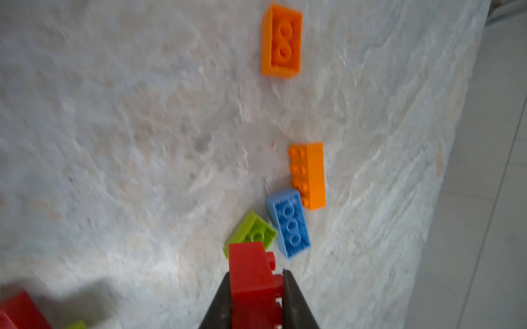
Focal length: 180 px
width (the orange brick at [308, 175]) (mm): 34
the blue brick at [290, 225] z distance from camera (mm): 199
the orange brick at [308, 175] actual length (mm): 63
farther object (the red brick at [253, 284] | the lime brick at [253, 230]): lime brick
